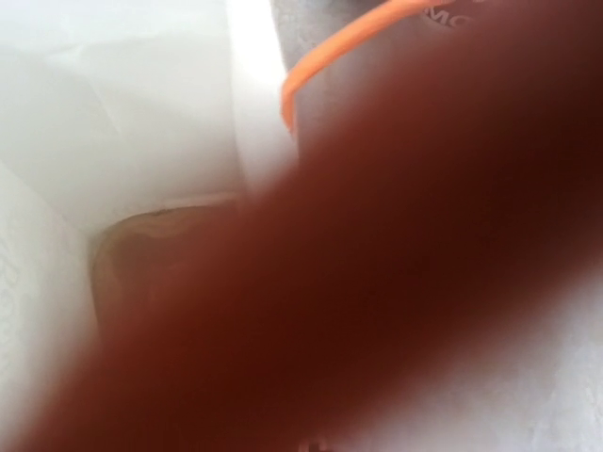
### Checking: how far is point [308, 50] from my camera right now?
16.4 inches

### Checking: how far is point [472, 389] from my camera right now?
13.2 inches

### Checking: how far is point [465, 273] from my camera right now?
19.5 inches

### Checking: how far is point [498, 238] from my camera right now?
20.0 inches

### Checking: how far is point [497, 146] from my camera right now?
21.0 inches

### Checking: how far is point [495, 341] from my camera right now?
13.6 inches

